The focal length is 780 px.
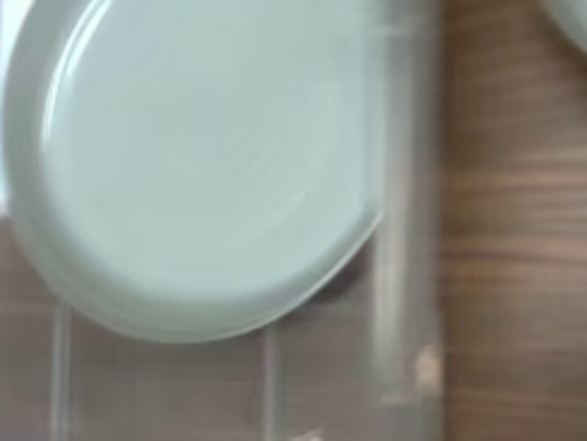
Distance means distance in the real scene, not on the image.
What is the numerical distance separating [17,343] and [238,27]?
0.581ft

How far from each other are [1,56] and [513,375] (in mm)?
279

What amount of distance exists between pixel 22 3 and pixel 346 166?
0.19 metres

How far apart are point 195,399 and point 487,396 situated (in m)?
0.12

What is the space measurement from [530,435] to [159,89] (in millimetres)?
207

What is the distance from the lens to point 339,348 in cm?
30.6

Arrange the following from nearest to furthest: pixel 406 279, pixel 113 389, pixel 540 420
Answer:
pixel 540 420
pixel 406 279
pixel 113 389

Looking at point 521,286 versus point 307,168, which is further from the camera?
point 307,168

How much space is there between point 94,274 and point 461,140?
0.16m

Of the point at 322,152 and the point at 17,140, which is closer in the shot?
the point at 322,152

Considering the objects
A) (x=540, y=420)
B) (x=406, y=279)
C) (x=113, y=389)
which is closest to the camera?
(x=540, y=420)

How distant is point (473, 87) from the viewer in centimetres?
30.0

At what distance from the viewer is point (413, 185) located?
11.77 inches

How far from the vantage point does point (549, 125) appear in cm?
28.8

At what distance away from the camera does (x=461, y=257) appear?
29.4cm

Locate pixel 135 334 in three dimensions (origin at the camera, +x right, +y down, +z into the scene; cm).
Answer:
(-6.5, 4.7, 31.9)

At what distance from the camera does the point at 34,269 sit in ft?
1.19

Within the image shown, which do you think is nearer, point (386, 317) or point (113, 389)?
point (386, 317)

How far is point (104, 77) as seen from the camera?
0.35m

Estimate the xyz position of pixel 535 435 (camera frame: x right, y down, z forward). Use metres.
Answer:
(0.087, 0.077, 0.278)

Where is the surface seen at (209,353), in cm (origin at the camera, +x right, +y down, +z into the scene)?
(-3.5, 5.6, 32.6)

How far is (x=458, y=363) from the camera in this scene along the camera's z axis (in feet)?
0.95

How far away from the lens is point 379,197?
0.975 feet
